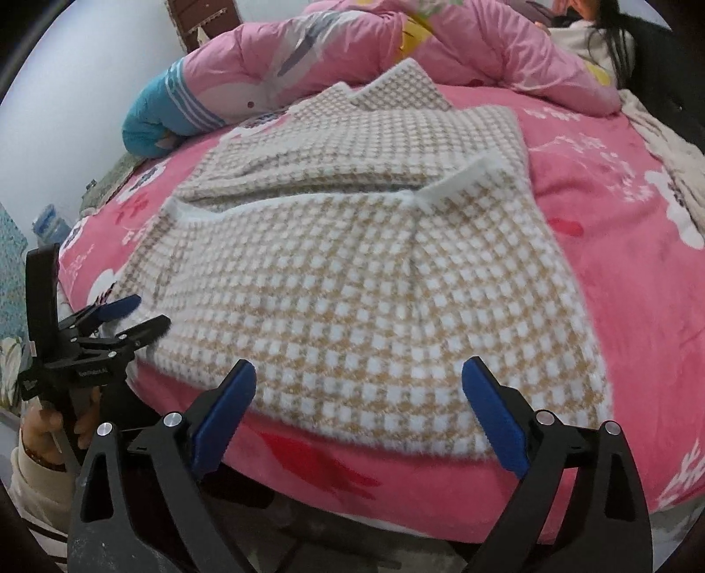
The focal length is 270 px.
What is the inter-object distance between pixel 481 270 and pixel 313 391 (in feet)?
0.398

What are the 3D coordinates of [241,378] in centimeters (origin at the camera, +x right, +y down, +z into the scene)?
(-4.6, 3.5, 9.5)

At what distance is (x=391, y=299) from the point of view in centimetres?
15.9

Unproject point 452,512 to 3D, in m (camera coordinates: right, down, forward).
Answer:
(0.051, 0.121, 0.104)

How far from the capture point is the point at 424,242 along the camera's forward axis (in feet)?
0.578

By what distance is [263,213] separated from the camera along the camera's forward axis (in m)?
0.212

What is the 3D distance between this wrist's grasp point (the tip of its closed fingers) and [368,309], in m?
0.036

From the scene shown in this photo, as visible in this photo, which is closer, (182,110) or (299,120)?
(299,120)

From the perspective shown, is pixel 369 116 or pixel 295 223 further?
pixel 369 116

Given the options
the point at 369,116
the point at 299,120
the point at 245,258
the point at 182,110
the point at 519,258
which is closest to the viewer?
the point at 519,258

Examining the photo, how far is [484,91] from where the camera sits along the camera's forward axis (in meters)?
0.418

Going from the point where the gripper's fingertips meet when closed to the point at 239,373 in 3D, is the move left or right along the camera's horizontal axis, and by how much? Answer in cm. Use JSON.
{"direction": "left", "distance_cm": 4.8}

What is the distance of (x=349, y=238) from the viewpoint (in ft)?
0.590

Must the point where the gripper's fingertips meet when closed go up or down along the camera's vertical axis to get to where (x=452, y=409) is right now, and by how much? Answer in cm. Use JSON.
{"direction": "down", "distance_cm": 2.3}

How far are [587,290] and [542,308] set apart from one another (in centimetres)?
6.8

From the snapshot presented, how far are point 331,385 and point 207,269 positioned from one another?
0.147 metres

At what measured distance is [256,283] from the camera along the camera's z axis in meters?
0.174

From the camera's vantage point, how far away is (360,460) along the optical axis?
130 mm

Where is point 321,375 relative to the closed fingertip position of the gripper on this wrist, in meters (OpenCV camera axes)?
(-0.021, 0.009, 0.009)

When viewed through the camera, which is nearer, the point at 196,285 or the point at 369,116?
the point at 196,285

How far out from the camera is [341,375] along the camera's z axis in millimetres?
137

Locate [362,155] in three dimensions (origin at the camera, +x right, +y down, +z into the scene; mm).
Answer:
(3, -122, 228)

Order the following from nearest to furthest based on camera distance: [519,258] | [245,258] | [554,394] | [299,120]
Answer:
[554,394], [519,258], [245,258], [299,120]

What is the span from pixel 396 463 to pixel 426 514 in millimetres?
39

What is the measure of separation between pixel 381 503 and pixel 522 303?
140 mm

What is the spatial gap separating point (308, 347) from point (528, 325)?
0.122m

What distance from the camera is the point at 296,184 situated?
21.3cm
